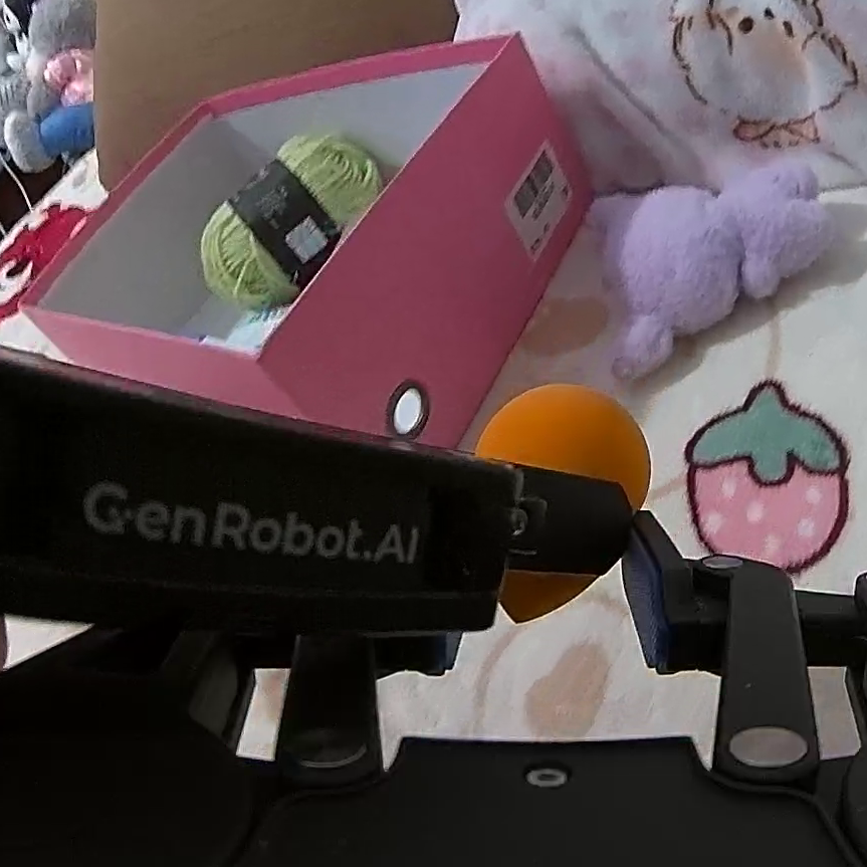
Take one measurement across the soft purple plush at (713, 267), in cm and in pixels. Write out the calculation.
Actual size ≈ 9.3 cm
Endpoints: (612, 289), (828, 244)
Size in pixels = sqrt((828 - 612)^2 + (289 - 244)^2) = 221 px
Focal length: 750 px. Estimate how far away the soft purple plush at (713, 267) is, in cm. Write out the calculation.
Depth = focal length * actual size / size in pixels = 750 * 9.3 / 221 = 31.6 cm
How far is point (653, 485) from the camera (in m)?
0.28
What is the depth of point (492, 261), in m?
0.34
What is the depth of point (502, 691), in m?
0.24
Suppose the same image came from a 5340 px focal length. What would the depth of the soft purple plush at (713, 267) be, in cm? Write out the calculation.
Depth = focal length * actual size / size in pixels = 5340 * 9.3 / 221 = 224.7 cm
